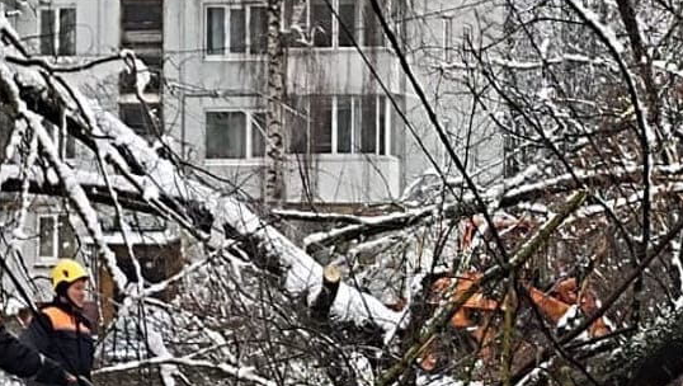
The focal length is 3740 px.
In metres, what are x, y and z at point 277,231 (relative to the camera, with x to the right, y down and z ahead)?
(-0.25, 0.15, 14.52)

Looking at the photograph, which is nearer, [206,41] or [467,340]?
[467,340]

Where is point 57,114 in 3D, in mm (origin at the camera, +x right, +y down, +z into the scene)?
(-956, -263, 12636)

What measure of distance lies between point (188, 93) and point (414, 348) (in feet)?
23.7

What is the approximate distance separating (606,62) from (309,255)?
3.06 meters

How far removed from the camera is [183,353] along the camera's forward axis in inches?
556

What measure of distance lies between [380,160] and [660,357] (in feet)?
43.5

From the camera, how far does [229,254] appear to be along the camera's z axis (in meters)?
13.7

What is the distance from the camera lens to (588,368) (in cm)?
1067

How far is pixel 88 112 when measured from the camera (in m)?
12.7

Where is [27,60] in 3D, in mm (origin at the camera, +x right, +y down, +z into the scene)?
(-1031, -435, 12309)

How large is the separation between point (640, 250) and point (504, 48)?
253 inches

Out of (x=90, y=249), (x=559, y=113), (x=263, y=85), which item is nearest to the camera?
(x=90, y=249)

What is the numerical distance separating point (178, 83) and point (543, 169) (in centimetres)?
161

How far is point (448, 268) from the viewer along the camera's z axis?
38.9 feet

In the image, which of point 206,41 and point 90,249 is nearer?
point 90,249

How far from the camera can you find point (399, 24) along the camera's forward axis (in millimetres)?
13545

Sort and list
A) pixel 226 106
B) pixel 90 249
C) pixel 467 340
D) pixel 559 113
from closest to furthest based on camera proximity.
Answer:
pixel 467 340, pixel 90 249, pixel 559 113, pixel 226 106

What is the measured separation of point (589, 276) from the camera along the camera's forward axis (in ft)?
42.4

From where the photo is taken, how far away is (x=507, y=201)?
48.0 feet

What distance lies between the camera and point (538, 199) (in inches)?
591

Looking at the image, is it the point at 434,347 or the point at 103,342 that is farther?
the point at 103,342

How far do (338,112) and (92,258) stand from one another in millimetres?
24814
